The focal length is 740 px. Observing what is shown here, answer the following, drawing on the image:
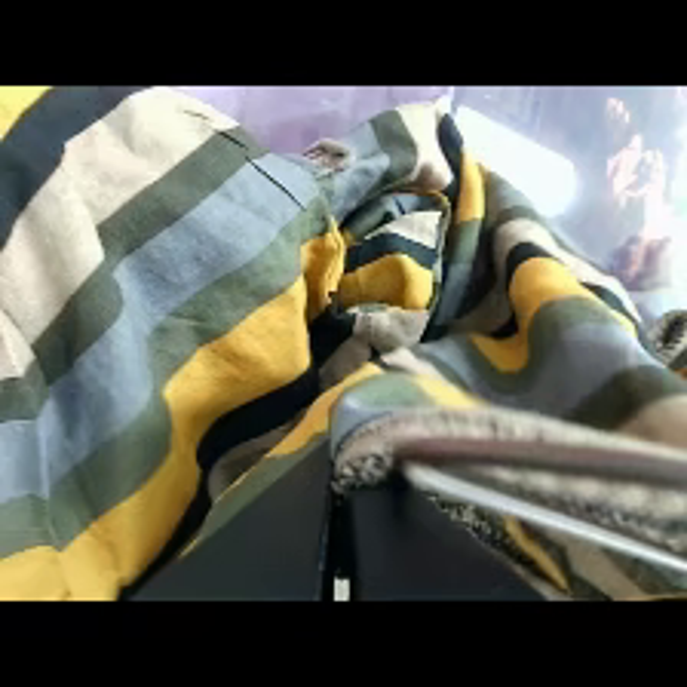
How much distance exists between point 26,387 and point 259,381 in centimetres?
7.7

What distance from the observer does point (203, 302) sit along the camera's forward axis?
236 mm

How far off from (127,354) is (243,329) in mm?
43

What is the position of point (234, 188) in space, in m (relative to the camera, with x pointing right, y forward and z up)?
(-0.028, 0.237, 0.054)

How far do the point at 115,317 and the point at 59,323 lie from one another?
0.016 metres

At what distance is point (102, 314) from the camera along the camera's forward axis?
0.702ft

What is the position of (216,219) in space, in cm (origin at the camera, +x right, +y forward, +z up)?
(-3.3, 23.4, 4.3)

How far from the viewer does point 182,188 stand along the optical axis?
0.748ft

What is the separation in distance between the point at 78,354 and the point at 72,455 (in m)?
0.030

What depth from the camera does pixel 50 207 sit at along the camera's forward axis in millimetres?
208

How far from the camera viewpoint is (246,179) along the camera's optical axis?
23.9cm

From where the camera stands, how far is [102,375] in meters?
0.213

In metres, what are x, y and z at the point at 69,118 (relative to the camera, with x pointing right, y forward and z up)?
(-0.074, 0.215, 0.069)

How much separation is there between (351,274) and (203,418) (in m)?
0.077

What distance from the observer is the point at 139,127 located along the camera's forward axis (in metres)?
0.222

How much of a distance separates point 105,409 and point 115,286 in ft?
0.119

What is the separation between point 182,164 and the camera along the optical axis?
0.228m

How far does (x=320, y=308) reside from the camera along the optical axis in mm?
269
